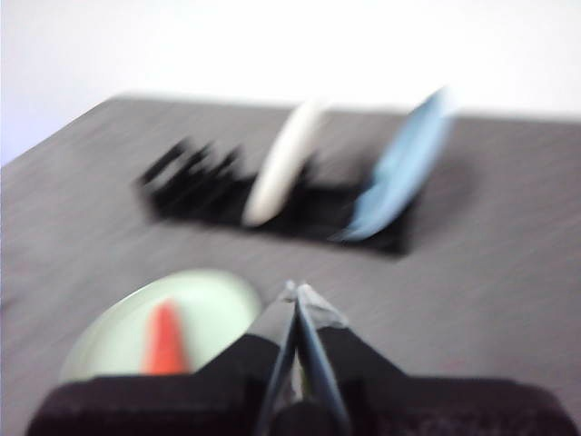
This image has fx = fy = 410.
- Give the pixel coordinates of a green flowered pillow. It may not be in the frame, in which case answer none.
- none
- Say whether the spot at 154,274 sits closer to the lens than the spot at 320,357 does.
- No
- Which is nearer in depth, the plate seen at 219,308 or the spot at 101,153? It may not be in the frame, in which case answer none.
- The plate seen at 219,308
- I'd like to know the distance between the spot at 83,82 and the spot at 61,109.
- Roughly 13.6 cm
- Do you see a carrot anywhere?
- Yes
